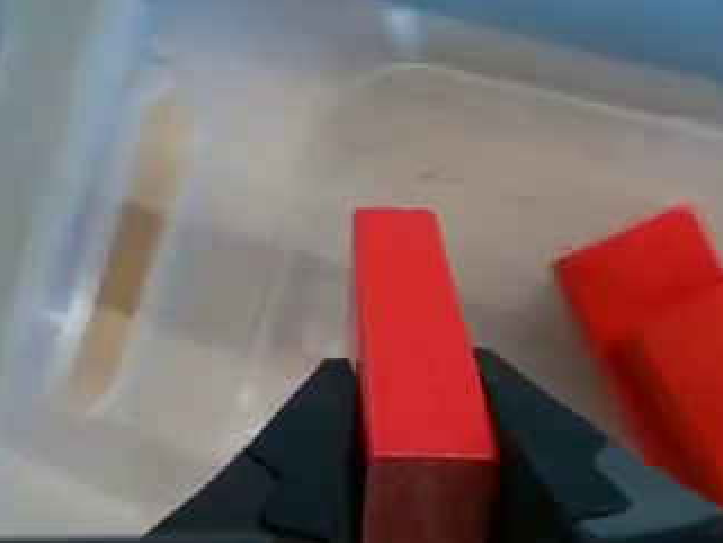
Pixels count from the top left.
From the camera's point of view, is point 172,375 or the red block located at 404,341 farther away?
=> Looks like point 172,375.
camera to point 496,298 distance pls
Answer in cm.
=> 17.3 cm from the camera.
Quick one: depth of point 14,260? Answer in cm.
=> Somewhere near 16.9 cm.
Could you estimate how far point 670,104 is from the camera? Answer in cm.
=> The camera is 16.7 cm from point 670,104.
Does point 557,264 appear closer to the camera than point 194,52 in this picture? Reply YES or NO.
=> YES
